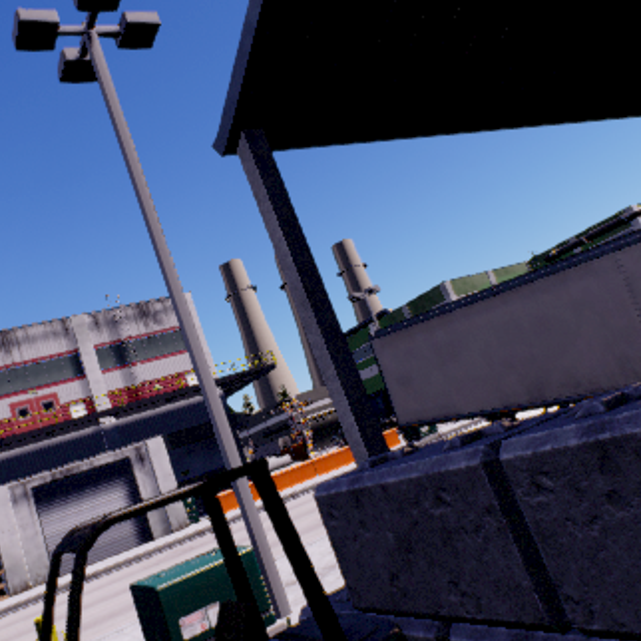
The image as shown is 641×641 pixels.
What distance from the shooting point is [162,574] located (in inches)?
324

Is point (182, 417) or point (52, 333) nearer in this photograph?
point (52, 333)

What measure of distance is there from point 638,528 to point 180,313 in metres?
7.36

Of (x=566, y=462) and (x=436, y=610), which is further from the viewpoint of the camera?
(x=436, y=610)

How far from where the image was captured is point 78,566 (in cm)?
284

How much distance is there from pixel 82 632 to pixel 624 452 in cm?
1480

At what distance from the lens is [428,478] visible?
3.97 meters

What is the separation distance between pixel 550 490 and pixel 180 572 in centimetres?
597

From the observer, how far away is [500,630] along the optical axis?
12.6ft

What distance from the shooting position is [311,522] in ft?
65.3

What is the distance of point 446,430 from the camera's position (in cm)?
3733

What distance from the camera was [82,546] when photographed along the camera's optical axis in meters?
2.88

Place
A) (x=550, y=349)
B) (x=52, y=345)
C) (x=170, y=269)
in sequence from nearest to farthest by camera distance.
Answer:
(x=170, y=269) → (x=550, y=349) → (x=52, y=345)

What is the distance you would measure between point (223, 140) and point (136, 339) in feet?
125

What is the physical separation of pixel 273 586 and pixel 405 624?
15.2 feet

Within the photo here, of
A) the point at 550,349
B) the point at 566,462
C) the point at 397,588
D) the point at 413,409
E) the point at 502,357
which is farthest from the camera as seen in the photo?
the point at 413,409

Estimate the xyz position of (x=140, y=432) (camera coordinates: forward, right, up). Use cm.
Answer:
(4082, -1210, -742)

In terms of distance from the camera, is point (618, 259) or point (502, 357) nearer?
point (618, 259)

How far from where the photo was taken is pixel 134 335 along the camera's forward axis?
42788mm

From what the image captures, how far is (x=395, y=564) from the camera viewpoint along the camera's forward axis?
174 inches

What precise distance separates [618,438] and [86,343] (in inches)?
1631

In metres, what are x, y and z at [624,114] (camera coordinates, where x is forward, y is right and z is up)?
(11.09, 4.83, 3.37)

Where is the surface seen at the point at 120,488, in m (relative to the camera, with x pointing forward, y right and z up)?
(31.74, -10.45, -8.64)
